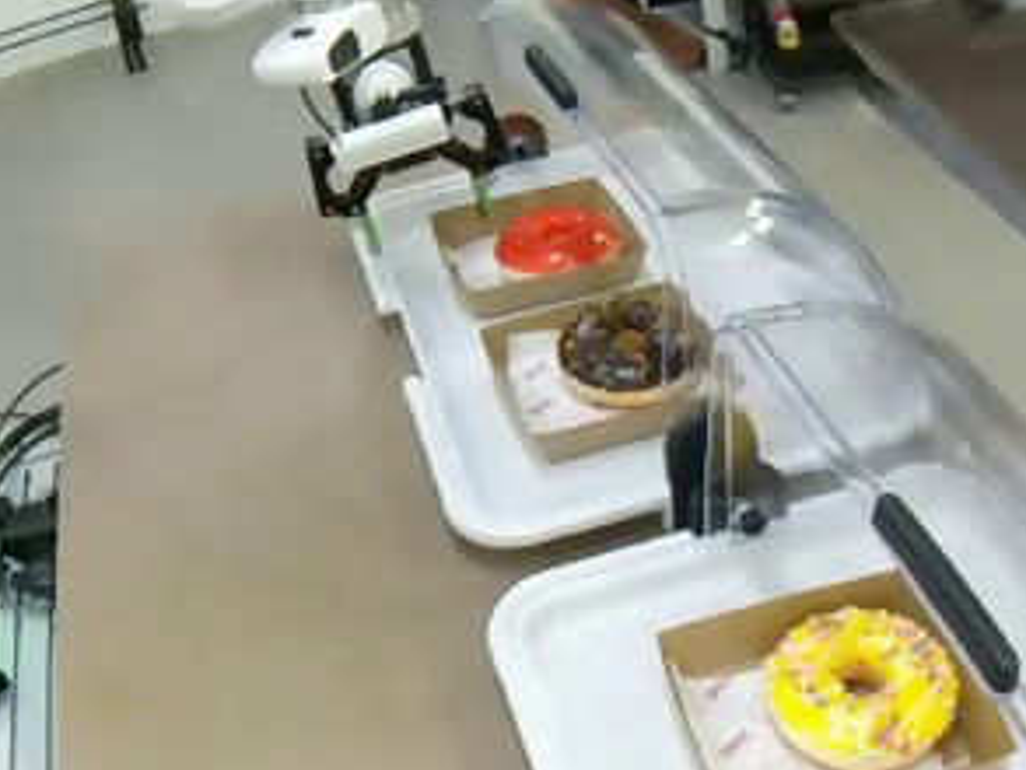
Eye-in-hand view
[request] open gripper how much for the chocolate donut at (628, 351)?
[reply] ~8.9 centimetres
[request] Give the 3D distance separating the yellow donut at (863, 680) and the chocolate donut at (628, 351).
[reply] ~30.5 centimetres
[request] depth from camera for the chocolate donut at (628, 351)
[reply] ~82.2 centimetres
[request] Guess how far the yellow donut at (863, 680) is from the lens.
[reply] ~60.2 centimetres
